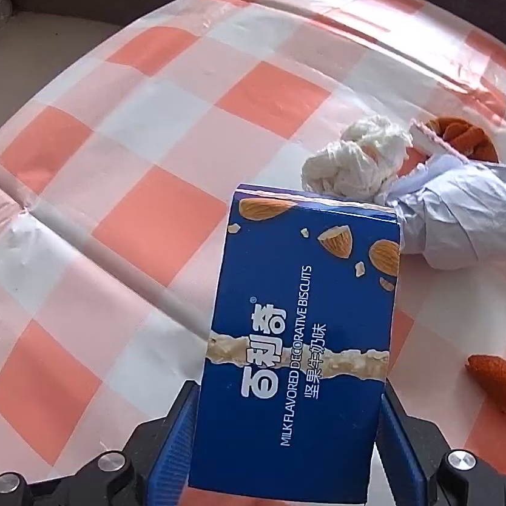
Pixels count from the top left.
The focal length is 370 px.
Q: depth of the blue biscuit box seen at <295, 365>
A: Somewhere near 10.6 cm.
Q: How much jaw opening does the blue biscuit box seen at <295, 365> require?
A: Maybe 5.3 cm.
